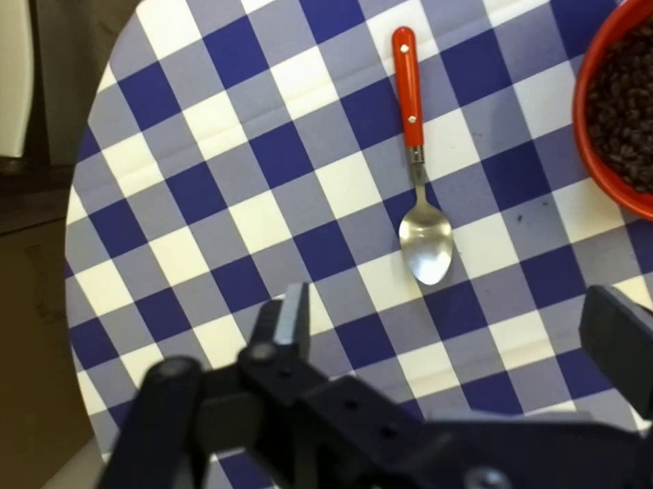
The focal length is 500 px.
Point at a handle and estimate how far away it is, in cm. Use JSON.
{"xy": [402, 38], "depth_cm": 36.2}
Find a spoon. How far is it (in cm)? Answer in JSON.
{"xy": [423, 229], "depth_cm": 39.5}
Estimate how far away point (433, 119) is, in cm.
38.1
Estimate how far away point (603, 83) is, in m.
0.328
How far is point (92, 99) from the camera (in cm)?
119.1
